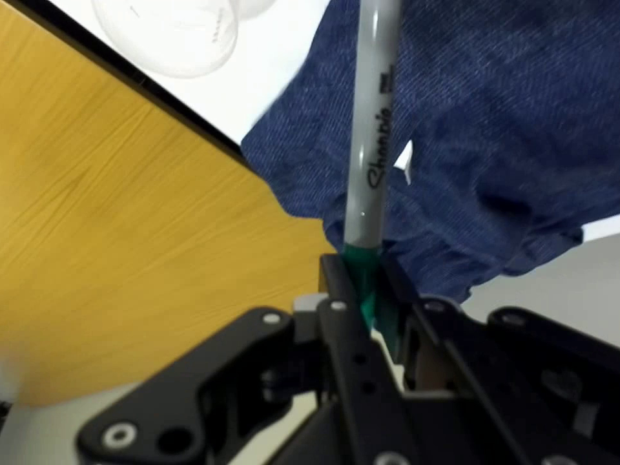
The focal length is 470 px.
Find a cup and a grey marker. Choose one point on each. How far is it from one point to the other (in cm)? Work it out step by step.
Cup: at (170, 38), depth ≈ 32.3 cm
Grey marker: at (370, 130), depth ≈ 14.6 cm
Offset across the image ≈ 14.2 cm
Depth offset = 32.3 - 14.6 = 17.7 cm
Distance = √(offset across the image² + depth offset²) = √(14.2² + 17.7²) = 22.7 cm
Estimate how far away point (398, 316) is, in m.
0.14
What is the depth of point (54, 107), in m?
0.53
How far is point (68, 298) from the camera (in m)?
1.01
